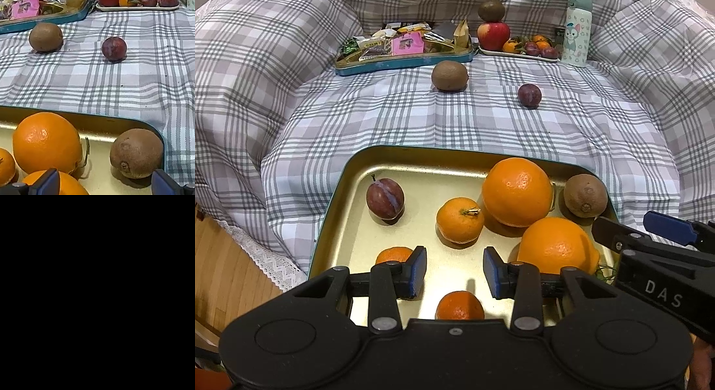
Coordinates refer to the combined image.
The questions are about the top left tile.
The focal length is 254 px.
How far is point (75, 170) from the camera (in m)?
0.27
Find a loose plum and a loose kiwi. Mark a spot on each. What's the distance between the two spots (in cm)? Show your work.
Loose plum: at (114, 48), depth ≈ 35.9 cm
Loose kiwi: at (45, 37), depth ≈ 40.6 cm
Offset in the image plane ≈ 11.9 cm
Depth offset = 40.6 - 35.9 = 4.7 cm
Distance = sqrt(offset in the image plane^2 + depth offset^2) = sqrt(11.9^2 + 4.7^2) = 12.8 cm
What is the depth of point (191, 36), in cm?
41.7
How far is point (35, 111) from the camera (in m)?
0.30
